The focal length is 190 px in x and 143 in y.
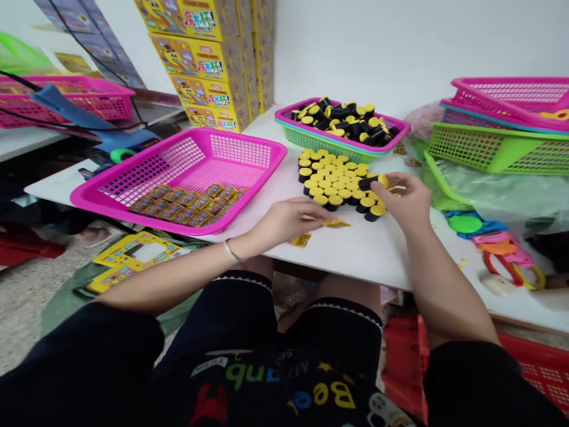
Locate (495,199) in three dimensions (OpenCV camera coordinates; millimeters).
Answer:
(405, -34, 332)

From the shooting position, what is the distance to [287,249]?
0.359 m

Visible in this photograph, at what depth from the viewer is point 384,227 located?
40.3 centimetres

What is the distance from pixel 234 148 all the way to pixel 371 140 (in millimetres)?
356

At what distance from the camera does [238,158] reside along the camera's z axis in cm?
52.7

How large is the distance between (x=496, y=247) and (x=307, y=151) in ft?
1.680

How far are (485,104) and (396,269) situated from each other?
16.12 inches

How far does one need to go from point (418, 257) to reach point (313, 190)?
0.252 meters

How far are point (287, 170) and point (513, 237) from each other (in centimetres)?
55.6

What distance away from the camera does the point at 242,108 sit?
1.959 feet

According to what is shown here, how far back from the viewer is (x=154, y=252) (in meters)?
0.847

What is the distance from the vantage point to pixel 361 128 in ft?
1.569

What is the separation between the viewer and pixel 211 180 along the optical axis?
19.17 inches

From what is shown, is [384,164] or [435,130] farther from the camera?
[384,164]

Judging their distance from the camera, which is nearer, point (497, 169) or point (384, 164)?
point (497, 169)

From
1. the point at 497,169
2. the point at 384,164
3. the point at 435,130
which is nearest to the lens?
the point at 497,169

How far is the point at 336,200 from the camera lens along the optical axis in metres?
0.399

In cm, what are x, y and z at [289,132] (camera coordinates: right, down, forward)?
(1.7, -30.8, 55.4)

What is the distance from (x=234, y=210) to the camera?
0.315 metres

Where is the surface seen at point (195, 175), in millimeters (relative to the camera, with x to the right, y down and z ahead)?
(-216, -123, 492)

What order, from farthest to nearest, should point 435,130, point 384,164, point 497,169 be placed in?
point 384,164
point 435,130
point 497,169

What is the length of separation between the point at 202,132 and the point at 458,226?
662 millimetres

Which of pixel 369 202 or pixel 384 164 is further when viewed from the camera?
pixel 384 164
